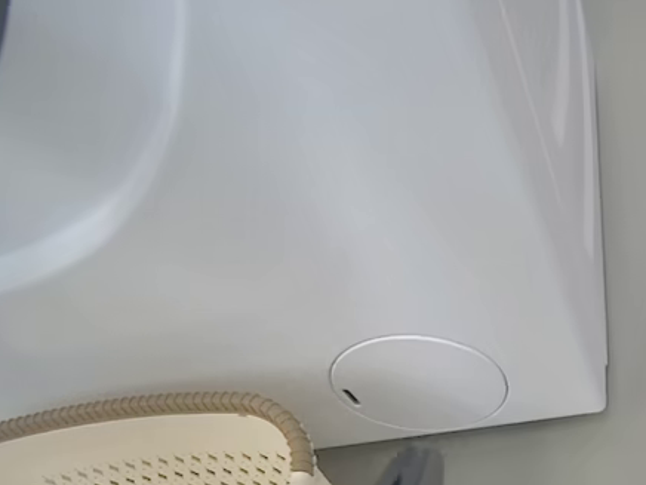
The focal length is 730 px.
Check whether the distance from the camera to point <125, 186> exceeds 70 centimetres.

no

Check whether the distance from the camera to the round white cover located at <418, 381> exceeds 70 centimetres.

no

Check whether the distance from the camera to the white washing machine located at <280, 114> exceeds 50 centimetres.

no

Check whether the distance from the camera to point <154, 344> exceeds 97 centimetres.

no

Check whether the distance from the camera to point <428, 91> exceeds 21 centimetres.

yes

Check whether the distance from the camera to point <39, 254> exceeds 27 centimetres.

yes

